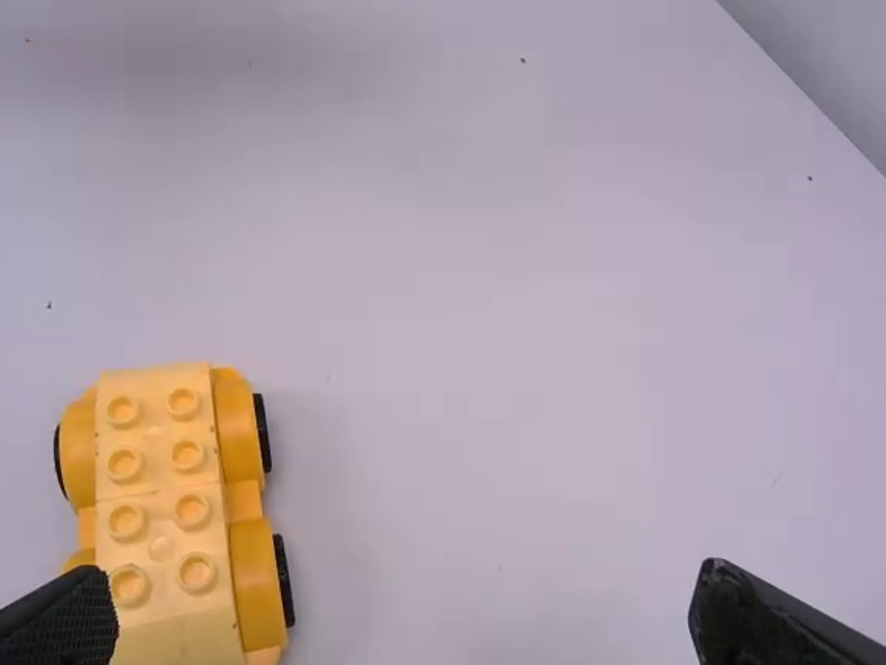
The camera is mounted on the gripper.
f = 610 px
Query: What's the straight-line gap from fingertip to the car?
Result: 3.3 in
